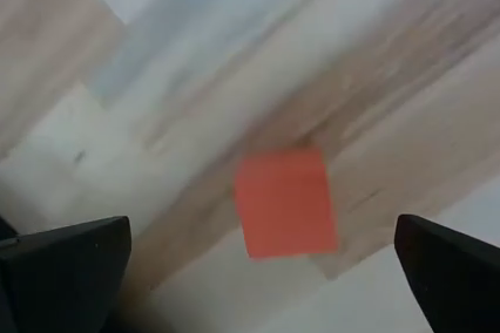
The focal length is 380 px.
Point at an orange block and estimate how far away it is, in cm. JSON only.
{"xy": [284, 205], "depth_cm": 12.6}
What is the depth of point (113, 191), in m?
0.165
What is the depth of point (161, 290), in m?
0.177
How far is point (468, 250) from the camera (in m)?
0.080
